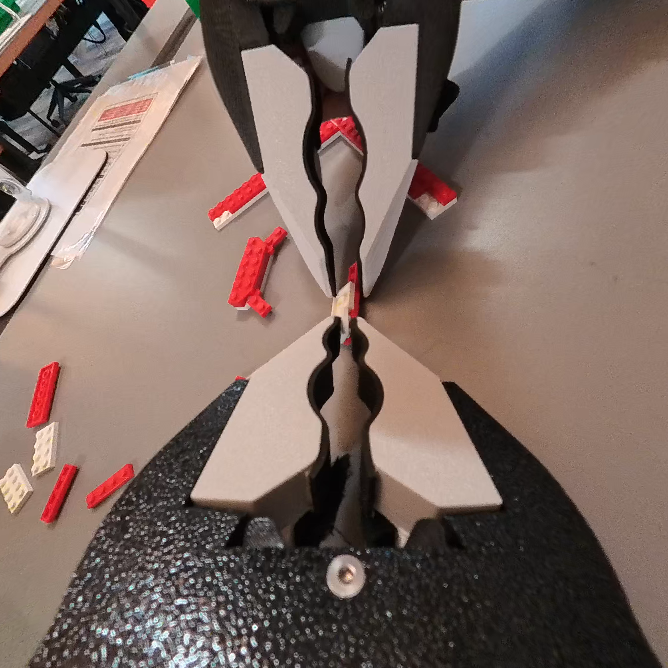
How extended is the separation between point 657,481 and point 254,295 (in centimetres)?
19.4

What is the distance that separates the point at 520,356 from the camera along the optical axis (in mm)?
130

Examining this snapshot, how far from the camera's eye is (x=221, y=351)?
0.198m

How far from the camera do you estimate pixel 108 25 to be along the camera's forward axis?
4.034 m

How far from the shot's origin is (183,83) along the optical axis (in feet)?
1.284

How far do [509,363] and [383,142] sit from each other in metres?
0.102

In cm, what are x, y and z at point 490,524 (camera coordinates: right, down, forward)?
(3.0, 3.6, 5.8)

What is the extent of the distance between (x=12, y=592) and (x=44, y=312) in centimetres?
22.5

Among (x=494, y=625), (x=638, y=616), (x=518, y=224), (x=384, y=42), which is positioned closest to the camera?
(x=494, y=625)

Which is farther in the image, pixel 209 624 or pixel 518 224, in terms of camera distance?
pixel 518 224

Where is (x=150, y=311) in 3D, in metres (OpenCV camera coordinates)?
(-0.134, -0.015, 0.242)

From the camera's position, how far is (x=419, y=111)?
126mm

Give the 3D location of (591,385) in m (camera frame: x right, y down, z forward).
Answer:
(0.096, 0.019, 0.116)

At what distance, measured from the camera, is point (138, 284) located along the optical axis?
26.4 cm

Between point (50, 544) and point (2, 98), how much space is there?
1824 millimetres

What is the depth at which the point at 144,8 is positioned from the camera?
1857 mm

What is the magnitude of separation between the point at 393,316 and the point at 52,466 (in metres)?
0.240

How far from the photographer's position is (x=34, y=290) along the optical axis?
33.2cm

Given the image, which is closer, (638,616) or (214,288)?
(638,616)

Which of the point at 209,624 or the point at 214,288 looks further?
the point at 214,288

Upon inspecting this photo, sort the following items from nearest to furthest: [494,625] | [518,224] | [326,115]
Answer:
[494,625] → [518,224] → [326,115]

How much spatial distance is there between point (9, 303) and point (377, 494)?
43.0 cm

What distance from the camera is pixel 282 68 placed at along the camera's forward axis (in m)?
0.130
